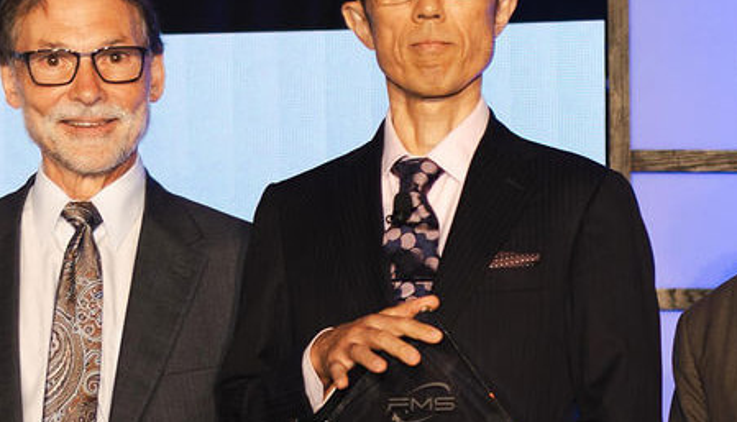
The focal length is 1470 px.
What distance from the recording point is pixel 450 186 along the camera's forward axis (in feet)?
7.90

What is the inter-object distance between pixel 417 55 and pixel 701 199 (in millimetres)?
2139

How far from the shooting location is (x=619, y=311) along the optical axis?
228cm

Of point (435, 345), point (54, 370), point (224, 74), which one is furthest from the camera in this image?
point (224, 74)

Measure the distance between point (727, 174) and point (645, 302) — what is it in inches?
85.3

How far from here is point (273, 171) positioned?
171 inches

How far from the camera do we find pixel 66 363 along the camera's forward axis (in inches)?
100

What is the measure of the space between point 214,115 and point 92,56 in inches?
64.7

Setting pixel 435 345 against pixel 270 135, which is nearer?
pixel 435 345

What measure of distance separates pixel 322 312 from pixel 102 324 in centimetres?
46

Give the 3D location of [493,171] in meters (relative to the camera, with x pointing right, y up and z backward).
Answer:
(0.20, 0.06, -2.38)

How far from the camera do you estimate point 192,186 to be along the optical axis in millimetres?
4335

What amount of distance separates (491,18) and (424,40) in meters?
0.14

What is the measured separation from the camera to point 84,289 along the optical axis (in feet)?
8.58

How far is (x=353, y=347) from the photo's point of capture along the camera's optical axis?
7.03ft

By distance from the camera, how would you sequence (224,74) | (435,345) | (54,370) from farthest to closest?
1. (224,74)
2. (54,370)
3. (435,345)

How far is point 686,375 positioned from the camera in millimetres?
2726

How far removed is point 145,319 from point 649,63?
88.6 inches

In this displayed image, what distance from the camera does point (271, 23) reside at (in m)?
4.31

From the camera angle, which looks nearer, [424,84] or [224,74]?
[424,84]

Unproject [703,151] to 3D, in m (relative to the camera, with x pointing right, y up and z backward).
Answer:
(0.97, 0.17, -4.33)

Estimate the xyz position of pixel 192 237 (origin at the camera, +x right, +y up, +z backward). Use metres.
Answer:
(-0.32, -0.05, -2.70)

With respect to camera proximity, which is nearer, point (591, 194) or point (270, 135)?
point (591, 194)
